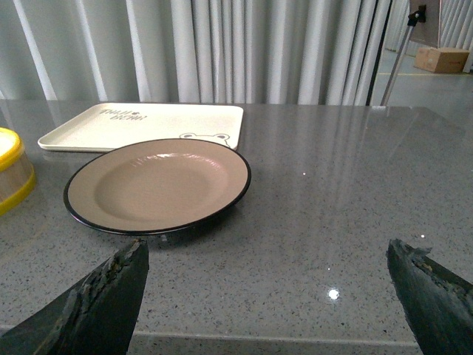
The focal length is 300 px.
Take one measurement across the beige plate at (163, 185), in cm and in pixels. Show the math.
True size ≈ 21.5 cm
Edges: (65, 204), (249, 168)
Size in pixels = √((249 - 65)² + (204 - 168)²) = 187 px
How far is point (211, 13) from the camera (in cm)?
69.6
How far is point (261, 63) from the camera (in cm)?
77.7
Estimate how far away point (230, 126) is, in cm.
65.0
